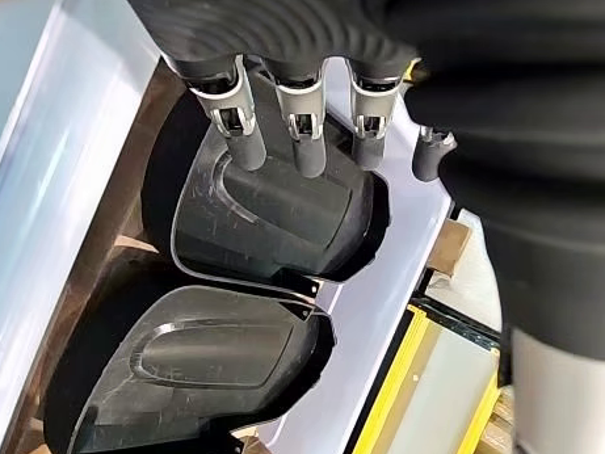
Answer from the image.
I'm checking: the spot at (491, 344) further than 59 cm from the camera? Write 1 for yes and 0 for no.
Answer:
1
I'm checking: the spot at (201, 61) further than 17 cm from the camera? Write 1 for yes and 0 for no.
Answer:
0
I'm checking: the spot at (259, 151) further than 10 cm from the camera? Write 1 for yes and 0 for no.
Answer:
1
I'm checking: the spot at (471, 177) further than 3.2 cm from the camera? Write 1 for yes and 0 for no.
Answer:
1
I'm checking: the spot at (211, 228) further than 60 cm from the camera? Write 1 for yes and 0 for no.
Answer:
0
